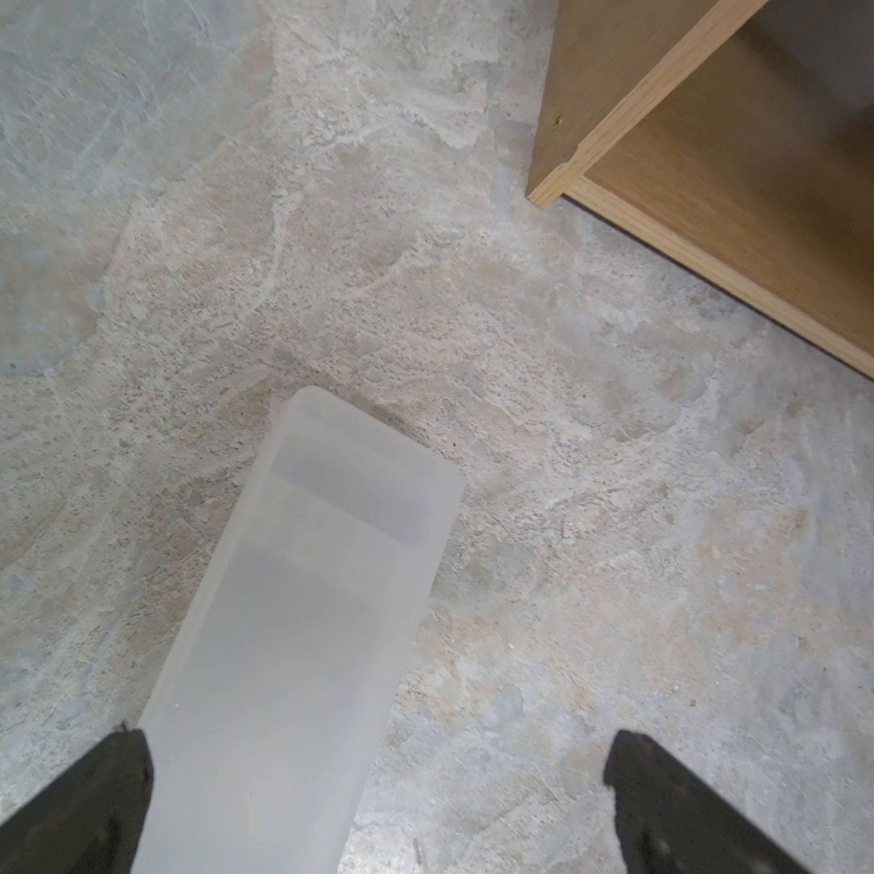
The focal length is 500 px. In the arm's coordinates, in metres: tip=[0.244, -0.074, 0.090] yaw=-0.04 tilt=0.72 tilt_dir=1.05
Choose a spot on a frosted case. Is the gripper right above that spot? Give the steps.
Frosted case: pixel (305, 618)
Spot straight below the gripper: (312, 669)
Error right in the image ≈ -0.003 m
Error up in the image ≈ 0.013 m
Image right, in the arm's axes = (cos(yaw), sin(yaw)) = (cos(-0.04), sin(-0.04)) = (0.999, -0.040)
Image up, in the arm's axes = (-sin(yaw), cos(yaw)) = (0.040, 0.999)
Move = error right × image right + error up × image up = -0.003 × (0.999, -0.040) + 0.013 × (0.040, 0.999) = (-0.002, 0.013) m
Target = tip + move = (0.244, -0.074) + (-0.002, 0.013) = (0.242, -0.061) m
Distance to move = √((-0.002)² + 0.013²) = 0.013 m
Lined up (within 0.02 m)? 0.013 < 0.02, so yes
